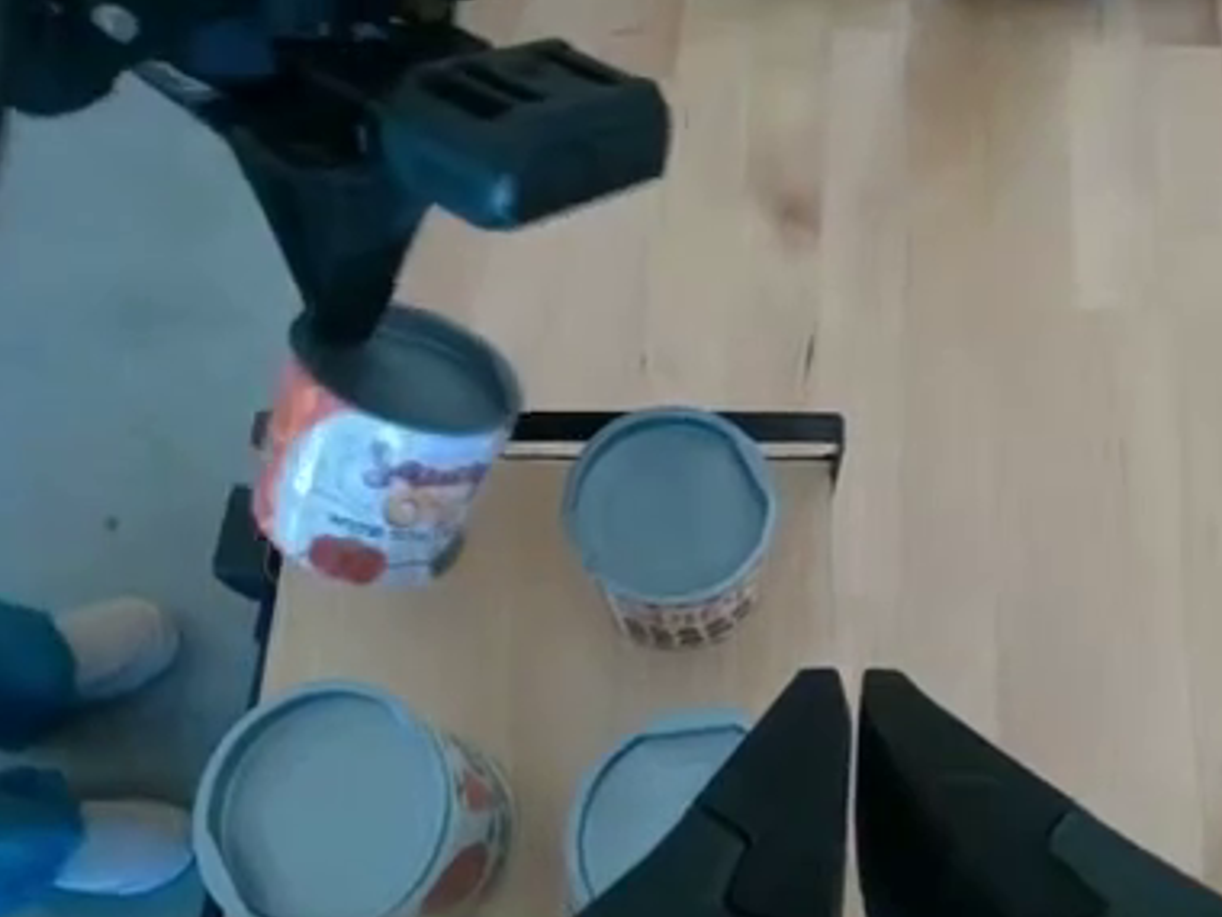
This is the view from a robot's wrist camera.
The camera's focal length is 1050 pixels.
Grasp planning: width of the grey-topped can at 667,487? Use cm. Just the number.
6

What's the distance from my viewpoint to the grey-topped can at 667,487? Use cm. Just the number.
32

